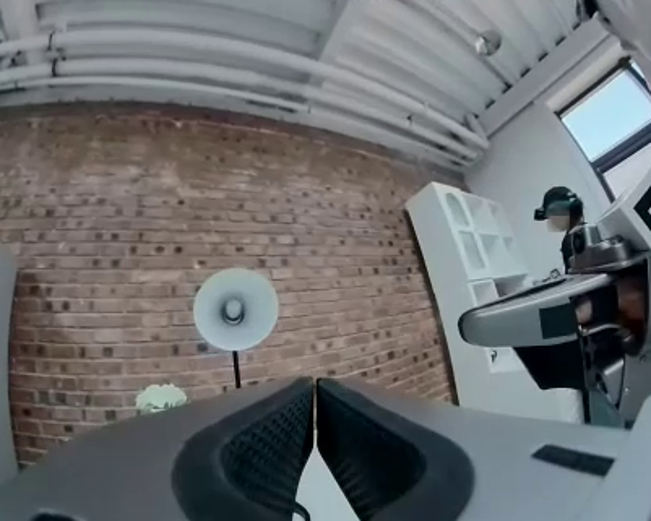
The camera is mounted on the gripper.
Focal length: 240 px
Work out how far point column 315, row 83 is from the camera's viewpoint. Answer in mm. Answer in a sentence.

From where the picture was taken, point column 315, row 83 is about 1452 mm away.

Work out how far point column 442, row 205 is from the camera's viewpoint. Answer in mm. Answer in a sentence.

From where the picture was taken, point column 442, row 205 is about 1397 mm away.

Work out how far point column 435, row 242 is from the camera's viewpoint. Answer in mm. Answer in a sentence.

From where the picture was taken, point column 435, row 242 is about 1448 mm away.

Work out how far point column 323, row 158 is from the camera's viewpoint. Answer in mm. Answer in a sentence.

From where the picture was taken, point column 323, row 158 is about 1542 mm away.

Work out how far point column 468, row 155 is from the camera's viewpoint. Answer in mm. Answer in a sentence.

From where the picture was taken, point column 468, row 155 is about 2152 mm away.

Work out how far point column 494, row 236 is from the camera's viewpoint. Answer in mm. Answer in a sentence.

From where the picture was taken, point column 494, row 236 is about 1630 mm away.

